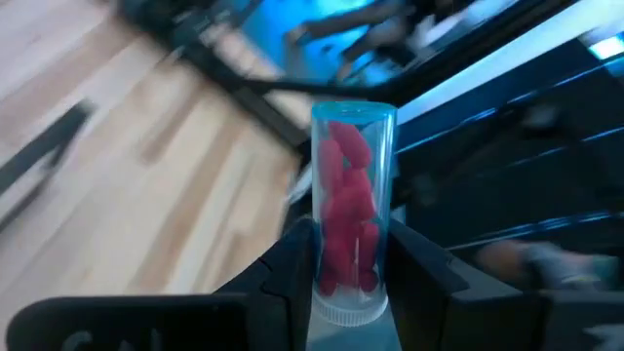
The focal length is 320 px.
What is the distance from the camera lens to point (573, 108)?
2218 mm

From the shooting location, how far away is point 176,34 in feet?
1.760

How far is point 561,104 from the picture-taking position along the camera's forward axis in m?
2.279

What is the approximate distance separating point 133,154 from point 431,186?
612 millimetres

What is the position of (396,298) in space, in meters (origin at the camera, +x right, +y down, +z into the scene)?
(0.022, 0.032, 0.084)

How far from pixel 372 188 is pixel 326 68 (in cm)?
284.9

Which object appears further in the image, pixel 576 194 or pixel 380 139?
pixel 576 194

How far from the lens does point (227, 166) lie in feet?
1.779

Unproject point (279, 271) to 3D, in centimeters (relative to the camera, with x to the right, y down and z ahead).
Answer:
(-0.8, 2.0, 6.9)

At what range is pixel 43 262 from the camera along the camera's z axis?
1.050 ft

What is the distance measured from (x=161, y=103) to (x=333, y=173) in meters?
0.491

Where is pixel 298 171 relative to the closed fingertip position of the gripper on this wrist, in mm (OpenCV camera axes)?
(-45, -35, 568)

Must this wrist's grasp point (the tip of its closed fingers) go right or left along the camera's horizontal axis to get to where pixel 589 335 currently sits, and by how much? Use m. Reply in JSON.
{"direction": "right", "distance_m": 0.021}

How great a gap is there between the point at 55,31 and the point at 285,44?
7.171 ft

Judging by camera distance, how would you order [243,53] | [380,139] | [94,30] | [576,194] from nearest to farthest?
[380,139], [94,30], [243,53], [576,194]

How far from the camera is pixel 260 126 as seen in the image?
644 millimetres

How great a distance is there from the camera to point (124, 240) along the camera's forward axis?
38.3 cm

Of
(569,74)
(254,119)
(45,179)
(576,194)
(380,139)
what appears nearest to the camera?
(380,139)

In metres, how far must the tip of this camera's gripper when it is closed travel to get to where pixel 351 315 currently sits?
0.027

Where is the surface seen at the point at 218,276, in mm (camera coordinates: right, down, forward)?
(-139, 141, 453)

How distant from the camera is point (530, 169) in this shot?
2209mm

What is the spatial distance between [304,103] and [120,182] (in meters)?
0.488

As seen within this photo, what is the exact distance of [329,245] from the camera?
0.091m

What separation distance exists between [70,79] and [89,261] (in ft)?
0.788

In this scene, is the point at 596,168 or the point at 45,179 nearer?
the point at 45,179

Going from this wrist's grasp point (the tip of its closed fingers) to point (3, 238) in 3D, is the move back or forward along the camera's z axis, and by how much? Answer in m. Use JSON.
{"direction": "forward", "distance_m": 0.197}

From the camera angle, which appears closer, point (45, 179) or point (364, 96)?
point (45, 179)
